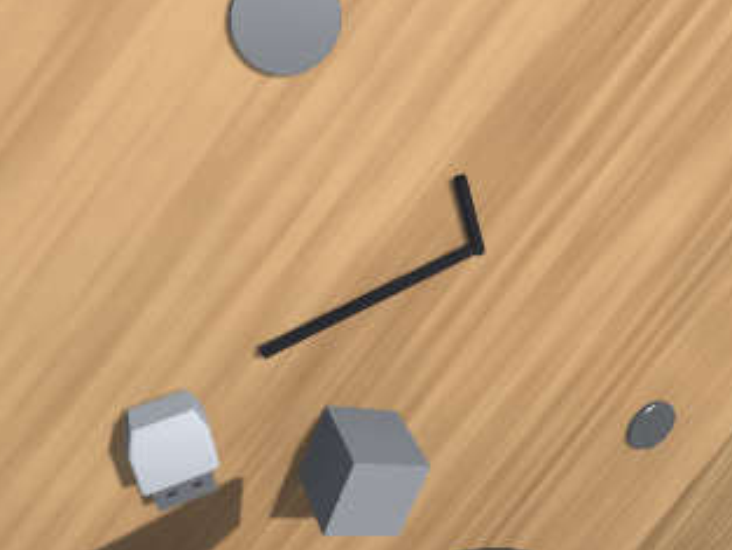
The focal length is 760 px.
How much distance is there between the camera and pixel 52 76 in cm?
14.0

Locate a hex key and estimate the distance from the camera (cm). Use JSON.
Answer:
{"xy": [396, 284], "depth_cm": 18.9}

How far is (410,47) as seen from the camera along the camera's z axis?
6.38 inches

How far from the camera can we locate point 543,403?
23.4 cm

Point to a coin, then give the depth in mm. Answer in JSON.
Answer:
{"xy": [284, 17], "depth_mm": 147}

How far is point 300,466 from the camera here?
0.210 meters

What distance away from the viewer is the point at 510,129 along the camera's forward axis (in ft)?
0.596

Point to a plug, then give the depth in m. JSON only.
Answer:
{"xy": [171, 450], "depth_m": 0.179}

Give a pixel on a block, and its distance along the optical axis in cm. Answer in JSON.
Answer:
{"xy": [363, 471], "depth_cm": 18.8}

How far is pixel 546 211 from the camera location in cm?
19.8

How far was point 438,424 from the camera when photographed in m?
0.221
